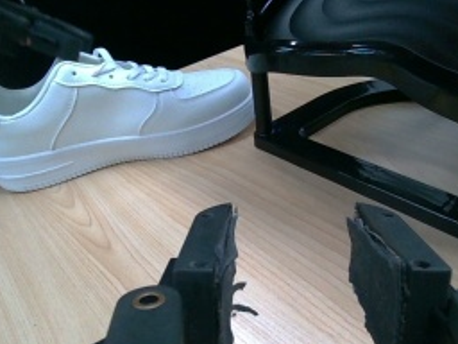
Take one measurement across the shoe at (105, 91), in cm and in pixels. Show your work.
True size ≈ 10.9 cm
Edges: (96, 51), (122, 163)
Size in pixels = √((122 − 96)² + (163 − 51)²) = 115 px
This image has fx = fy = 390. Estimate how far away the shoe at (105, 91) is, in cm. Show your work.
Depth = focal length × true size / size in pixels = 390 × 10.9 / 115 = 37.0 cm
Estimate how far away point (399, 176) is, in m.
0.314
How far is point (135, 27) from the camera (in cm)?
103.1
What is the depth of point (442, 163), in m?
0.340
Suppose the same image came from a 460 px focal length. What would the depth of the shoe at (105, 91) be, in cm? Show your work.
Depth = focal length × true size / size in pixels = 460 × 10.9 / 115 = 43.6 cm
